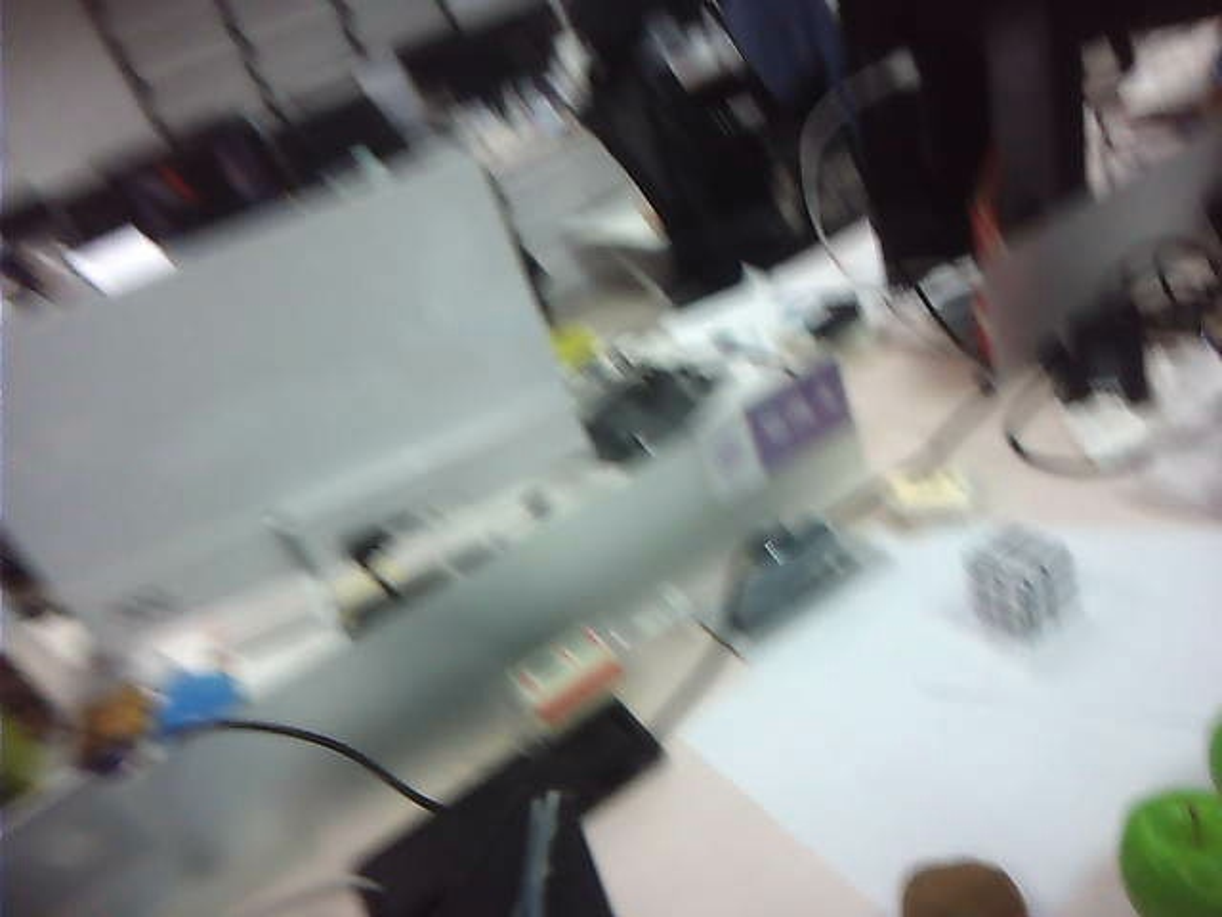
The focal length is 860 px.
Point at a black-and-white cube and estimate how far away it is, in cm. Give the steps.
Pixel: (1022, 579)
Edge pixels: (1002, 639), (1033, 530)
Size in the image = √((1033 − 1002)² + (639 − 530)²) = 113 px
True size ≈ 9.3 cm
Depth = focal length × true size / size in the image = 860 × 9.3 / 113 = 70.8 cm
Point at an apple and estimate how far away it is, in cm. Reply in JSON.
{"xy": [1175, 856], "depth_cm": 46.4}
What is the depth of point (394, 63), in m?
4.035
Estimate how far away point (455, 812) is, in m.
0.733
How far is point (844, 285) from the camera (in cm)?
139.1
